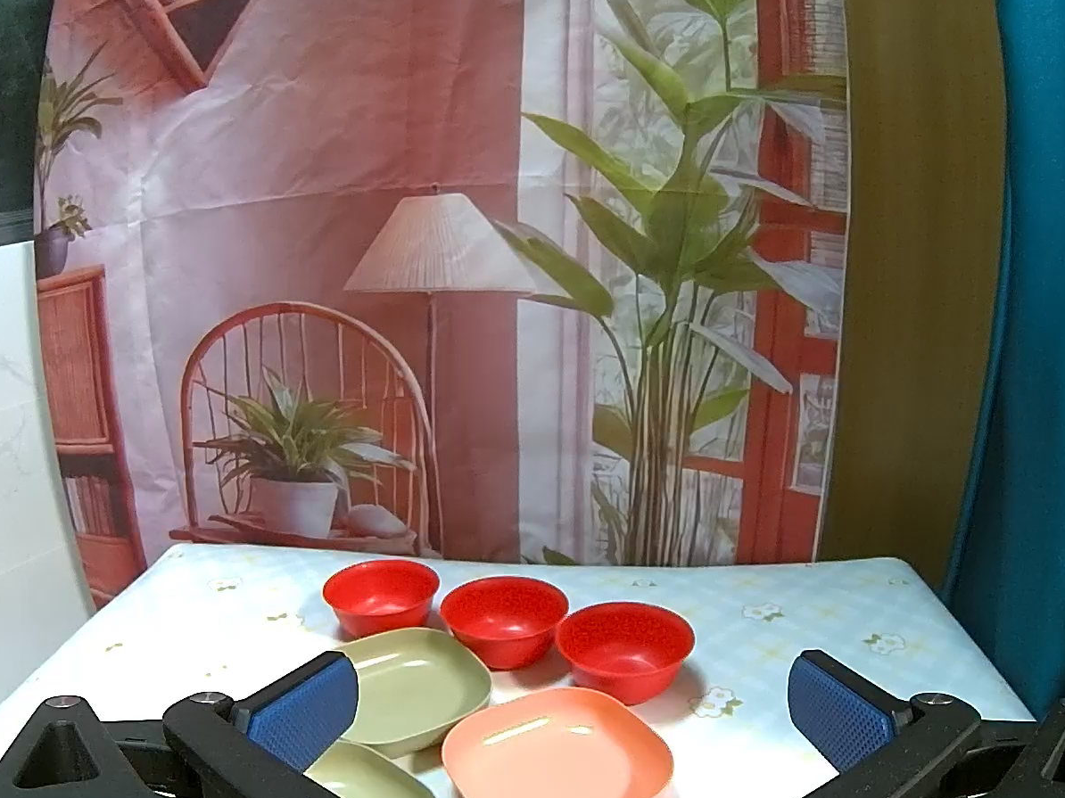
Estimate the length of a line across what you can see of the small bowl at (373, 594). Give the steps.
Real span ≈ 11.6 cm
Edge pixels: (329, 606), (439, 583)
Span in the image = √((439 - 329)² + (606 - 583)²) = 112 px
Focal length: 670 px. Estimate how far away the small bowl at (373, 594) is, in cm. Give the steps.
Distance from the camera = focal length · real span / span in the image = 670 · 11.6 / 112 = 69.4 cm
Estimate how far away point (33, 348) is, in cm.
88.8
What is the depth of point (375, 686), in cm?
56.7
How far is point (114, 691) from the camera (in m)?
0.528
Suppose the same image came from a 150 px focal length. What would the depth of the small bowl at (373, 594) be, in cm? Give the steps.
Distance from the camera = focal length · real span / span in the image = 150 · 11.6 / 112 = 15.5 cm
